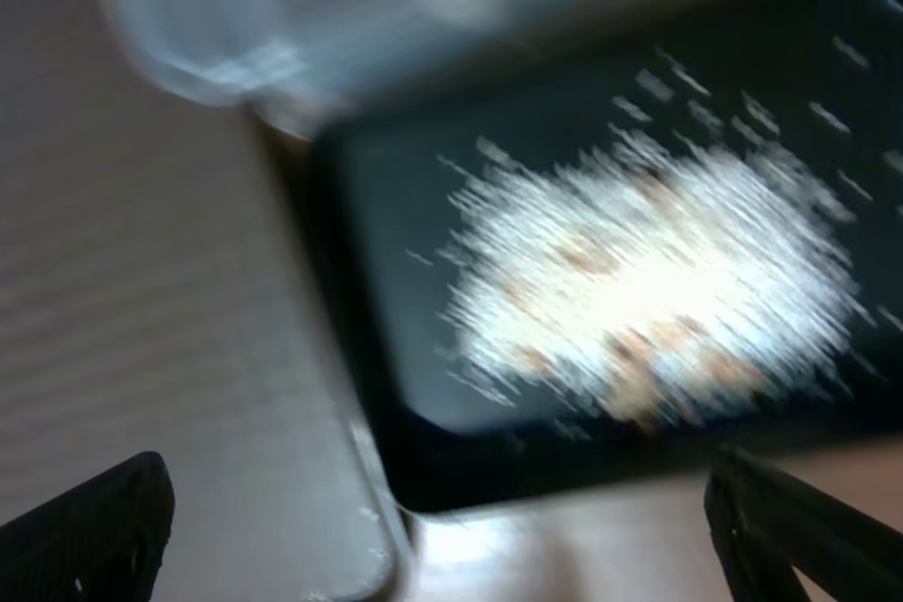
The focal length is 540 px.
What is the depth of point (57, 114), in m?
0.278
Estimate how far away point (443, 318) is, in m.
0.273
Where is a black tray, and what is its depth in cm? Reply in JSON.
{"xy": [472, 452], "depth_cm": 28.7}
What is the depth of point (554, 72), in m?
0.241
